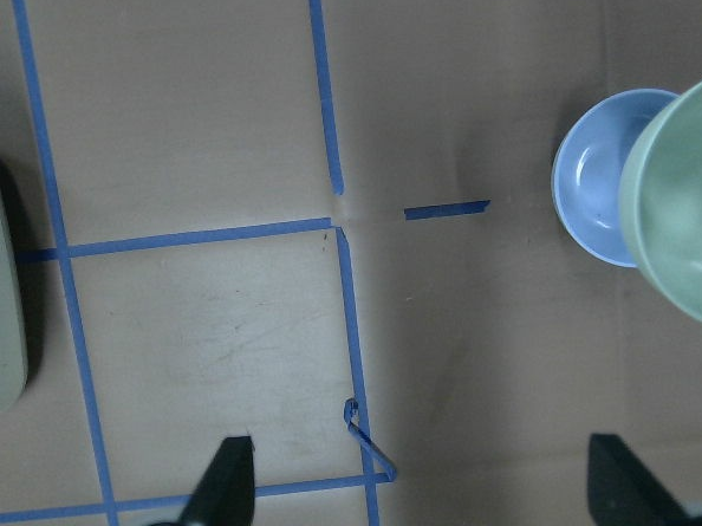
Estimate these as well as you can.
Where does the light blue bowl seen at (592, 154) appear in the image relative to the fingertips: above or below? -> The light blue bowl seen at (592, 154) appears above the fingertips in the image.
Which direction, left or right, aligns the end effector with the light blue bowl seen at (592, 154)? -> The answer is right.
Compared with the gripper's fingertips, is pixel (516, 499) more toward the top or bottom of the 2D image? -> Pixel (516, 499) is nearer the bottom of the 2D image than the gripper's fingertips.
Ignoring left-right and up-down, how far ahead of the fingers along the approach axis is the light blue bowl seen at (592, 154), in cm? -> 30.7 cm.
